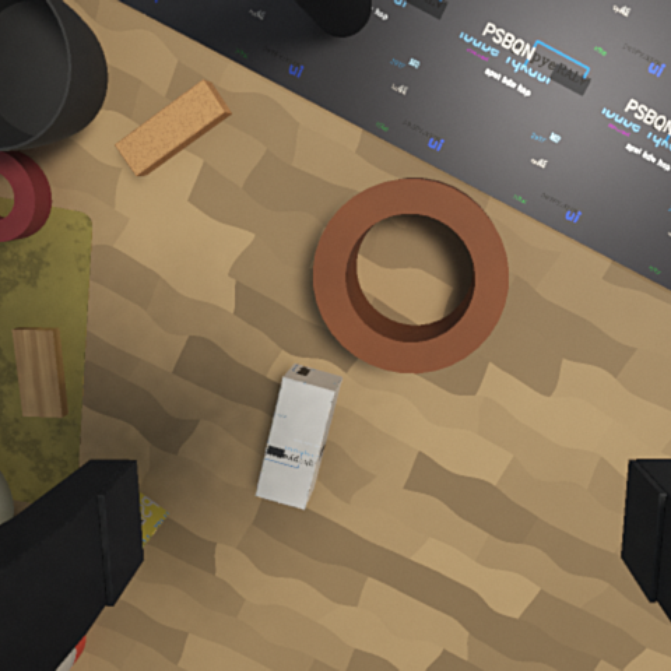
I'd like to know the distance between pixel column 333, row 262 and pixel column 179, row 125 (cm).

About 13.0 cm.

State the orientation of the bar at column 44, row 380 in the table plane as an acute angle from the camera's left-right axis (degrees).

About 89°.

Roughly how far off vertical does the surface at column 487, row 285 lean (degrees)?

About 90°.

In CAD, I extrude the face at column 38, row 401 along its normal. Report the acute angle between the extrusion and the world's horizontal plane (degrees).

About 90°.

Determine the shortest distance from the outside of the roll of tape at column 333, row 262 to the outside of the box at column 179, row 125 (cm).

About 9.3 cm.

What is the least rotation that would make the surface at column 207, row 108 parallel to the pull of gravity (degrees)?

About 90°.

